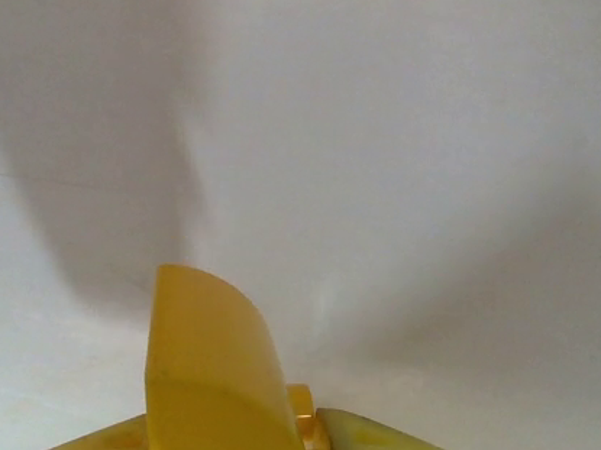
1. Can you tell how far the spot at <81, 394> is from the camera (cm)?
I'd estimate 11.7cm.
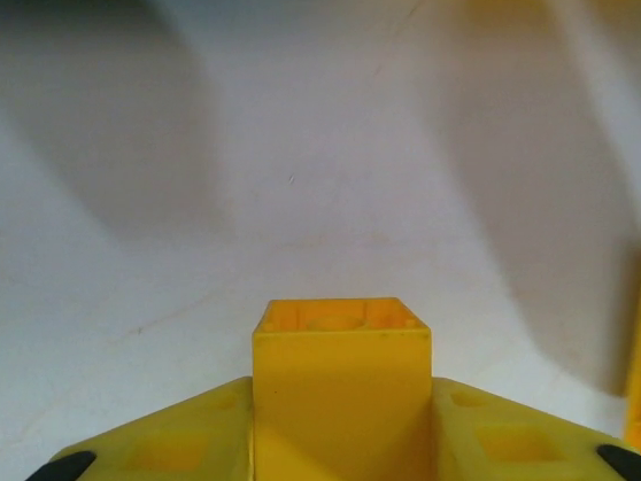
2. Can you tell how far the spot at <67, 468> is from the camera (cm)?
I'd estimate 6.2cm.
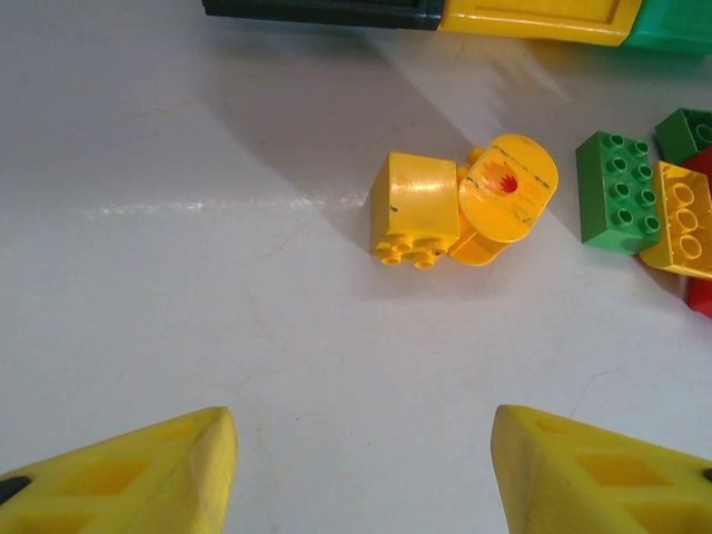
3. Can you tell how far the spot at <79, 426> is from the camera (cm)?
I'd estimate 15.9cm.
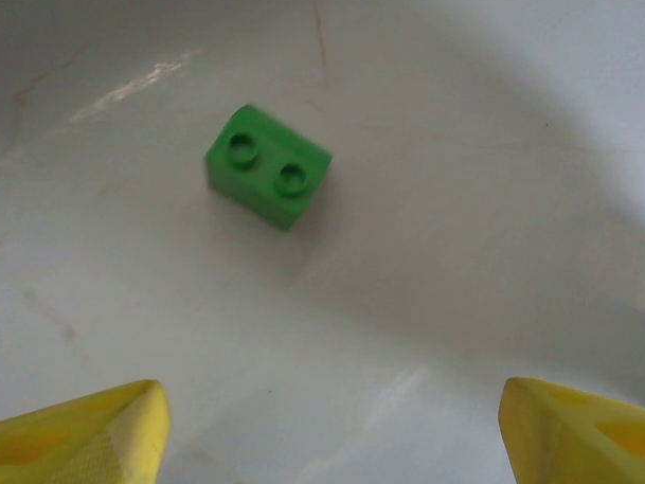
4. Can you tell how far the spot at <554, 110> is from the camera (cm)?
I'd estimate 18.2cm.
